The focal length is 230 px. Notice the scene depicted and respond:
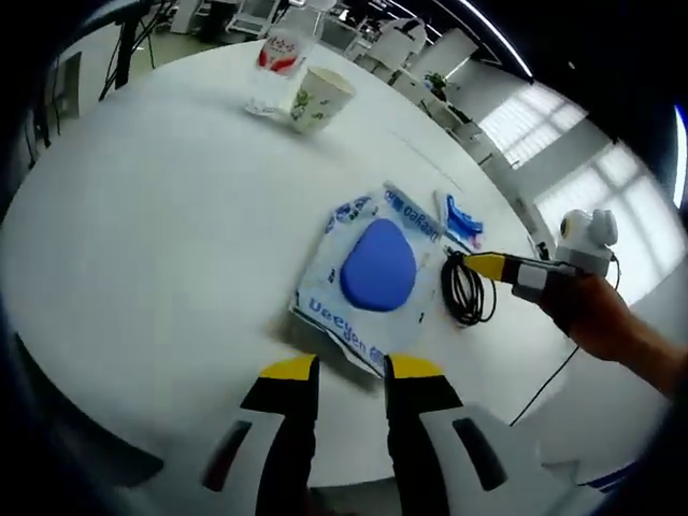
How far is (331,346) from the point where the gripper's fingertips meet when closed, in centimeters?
4.3

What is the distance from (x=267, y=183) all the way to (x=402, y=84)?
3.202 meters

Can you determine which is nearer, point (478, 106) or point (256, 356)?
point (256, 356)

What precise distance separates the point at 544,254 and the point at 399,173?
1655mm

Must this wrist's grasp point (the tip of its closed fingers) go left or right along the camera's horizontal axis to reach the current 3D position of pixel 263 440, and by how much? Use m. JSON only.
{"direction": "left", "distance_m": 0.023}

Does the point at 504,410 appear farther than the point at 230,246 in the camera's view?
Yes

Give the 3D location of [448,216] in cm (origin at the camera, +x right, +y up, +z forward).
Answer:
(16.9, 6.9, 36.9)

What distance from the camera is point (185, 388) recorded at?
0.303 ft

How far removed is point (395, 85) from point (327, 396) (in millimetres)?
3329

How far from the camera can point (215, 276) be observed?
13.6 cm

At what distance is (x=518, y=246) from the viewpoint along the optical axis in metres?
0.778

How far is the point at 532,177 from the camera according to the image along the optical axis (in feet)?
7.465

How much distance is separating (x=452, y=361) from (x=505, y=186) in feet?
7.474

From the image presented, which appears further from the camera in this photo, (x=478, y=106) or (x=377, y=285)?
(x=478, y=106)

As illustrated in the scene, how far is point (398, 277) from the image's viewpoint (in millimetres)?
222

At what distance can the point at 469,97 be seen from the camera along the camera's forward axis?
3850 millimetres

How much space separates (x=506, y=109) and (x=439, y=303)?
485.9cm

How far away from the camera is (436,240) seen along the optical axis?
28.3 cm

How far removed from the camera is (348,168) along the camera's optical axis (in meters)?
0.280

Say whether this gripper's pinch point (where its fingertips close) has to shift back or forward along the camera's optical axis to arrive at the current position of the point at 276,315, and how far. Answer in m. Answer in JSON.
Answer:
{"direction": "forward", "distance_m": 0.026}

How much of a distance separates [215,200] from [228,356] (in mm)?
120

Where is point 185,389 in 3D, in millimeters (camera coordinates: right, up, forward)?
(-101, -81, 92)

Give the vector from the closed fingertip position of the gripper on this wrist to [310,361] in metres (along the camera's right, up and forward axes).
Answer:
(-0.017, 0.000, -0.025)

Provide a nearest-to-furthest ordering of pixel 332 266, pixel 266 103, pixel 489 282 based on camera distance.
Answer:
pixel 332 266 < pixel 266 103 < pixel 489 282

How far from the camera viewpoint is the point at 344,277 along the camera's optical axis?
0.614ft

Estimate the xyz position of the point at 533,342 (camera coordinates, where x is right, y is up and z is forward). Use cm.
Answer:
(51.9, -24.6, 46.1)

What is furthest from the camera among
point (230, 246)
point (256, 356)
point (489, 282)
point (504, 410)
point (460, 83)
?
point (460, 83)
